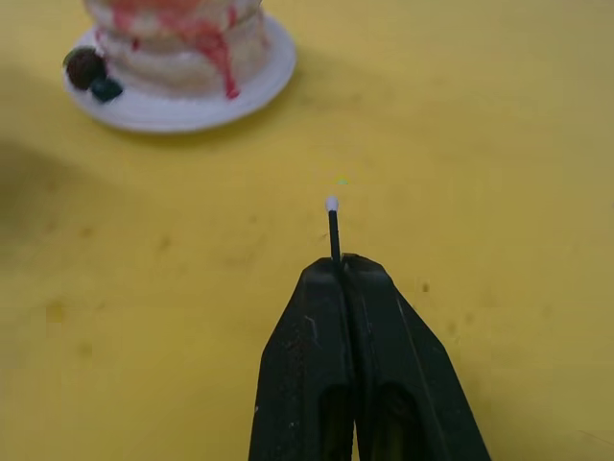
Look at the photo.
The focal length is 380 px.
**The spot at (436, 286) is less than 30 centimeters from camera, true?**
Yep.

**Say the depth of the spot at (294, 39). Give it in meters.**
Roughly 0.234 meters from the viewpoint.

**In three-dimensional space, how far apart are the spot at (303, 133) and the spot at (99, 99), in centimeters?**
10.0 centimeters

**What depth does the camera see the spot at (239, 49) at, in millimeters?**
174 millimeters or so.

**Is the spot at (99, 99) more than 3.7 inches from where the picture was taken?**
Yep.

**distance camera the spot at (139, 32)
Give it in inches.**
Roughly 6.2 inches.

